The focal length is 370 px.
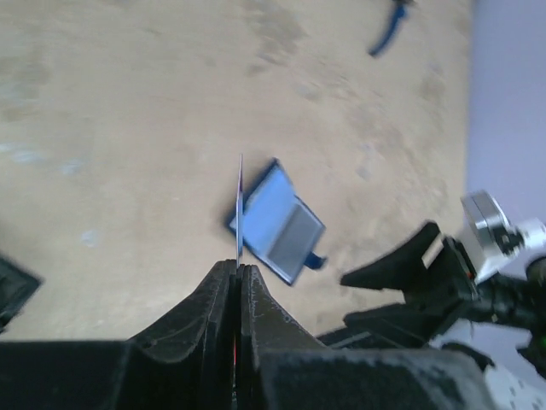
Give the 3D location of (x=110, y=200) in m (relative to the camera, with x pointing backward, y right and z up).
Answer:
(-0.357, -0.162, 0.005)

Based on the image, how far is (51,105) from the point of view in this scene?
320 mm

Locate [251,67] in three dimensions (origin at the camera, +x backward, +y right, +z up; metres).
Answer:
(-0.452, -0.027, 0.170)

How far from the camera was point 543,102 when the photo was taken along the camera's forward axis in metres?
0.744

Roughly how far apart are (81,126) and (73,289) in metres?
0.156

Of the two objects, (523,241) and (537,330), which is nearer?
(523,241)

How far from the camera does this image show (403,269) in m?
0.414

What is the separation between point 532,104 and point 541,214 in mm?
223

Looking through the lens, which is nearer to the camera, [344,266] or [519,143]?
[344,266]

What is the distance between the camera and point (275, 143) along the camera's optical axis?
1.584ft

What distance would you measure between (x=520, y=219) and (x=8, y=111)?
2.919ft

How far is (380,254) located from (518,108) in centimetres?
45.0

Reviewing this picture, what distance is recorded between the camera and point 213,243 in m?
0.435

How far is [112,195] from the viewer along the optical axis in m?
0.358

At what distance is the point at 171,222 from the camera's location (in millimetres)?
399

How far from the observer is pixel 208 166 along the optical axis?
1.390 ft

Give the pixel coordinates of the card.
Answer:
[240,205]

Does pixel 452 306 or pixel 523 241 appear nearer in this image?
pixel 523 241
